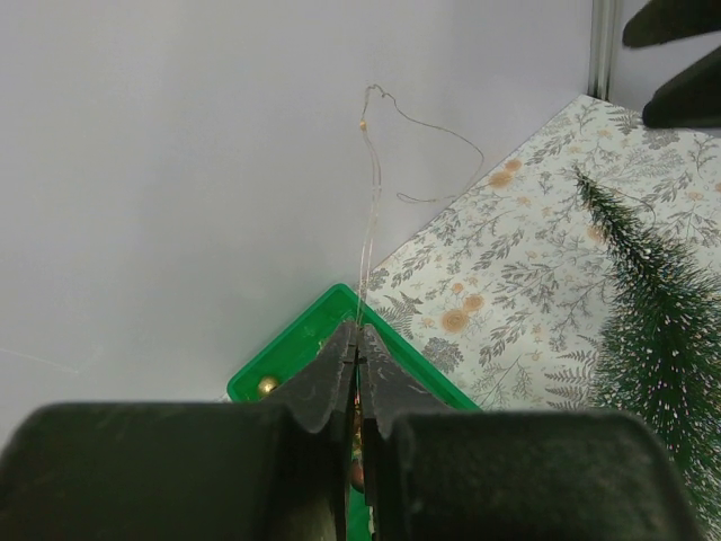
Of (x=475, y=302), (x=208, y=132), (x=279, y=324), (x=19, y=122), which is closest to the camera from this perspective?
(x=19, y=122)

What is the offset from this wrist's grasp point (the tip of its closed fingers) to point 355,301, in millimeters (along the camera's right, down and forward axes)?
(-8, 22, 534)

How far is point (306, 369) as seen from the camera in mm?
100

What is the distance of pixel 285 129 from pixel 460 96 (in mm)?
292

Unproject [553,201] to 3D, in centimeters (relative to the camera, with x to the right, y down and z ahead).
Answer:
(31.8, -12.2, 72.7)

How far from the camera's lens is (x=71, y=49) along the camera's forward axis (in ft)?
1.246

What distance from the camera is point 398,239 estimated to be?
77.5 cm

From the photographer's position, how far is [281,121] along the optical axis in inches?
20.72

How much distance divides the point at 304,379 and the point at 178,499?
64 mm

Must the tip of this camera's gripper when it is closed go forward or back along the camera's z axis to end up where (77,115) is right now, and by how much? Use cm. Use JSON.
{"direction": "forward", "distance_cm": 25.8}

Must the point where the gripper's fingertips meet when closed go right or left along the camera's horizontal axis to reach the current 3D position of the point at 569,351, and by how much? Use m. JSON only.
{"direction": "right", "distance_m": 0.280}

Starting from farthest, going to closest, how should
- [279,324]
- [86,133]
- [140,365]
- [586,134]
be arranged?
[586,134] > [279,324] > [140,365] > [86,133]

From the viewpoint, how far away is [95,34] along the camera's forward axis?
383 mm

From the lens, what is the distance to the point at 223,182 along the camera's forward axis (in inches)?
20.75

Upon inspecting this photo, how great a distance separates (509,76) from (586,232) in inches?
10.98

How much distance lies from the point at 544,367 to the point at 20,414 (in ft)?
2.218

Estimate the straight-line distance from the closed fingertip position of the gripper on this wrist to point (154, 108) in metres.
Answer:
0.405

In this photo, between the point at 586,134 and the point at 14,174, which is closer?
the point at 14,174

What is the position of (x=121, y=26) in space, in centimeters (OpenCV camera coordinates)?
(-21.7, -22.3, 39.0)

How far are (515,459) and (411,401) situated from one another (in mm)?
51

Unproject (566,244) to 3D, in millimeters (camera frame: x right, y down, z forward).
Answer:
(315, -47, 675)

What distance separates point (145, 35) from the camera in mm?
404

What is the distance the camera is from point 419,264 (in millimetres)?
754

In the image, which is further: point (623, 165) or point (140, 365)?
point (623, 165)

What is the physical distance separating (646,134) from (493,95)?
0.274 metres

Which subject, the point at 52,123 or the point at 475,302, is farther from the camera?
the point at 475,302

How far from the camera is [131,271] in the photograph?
0.524 meters
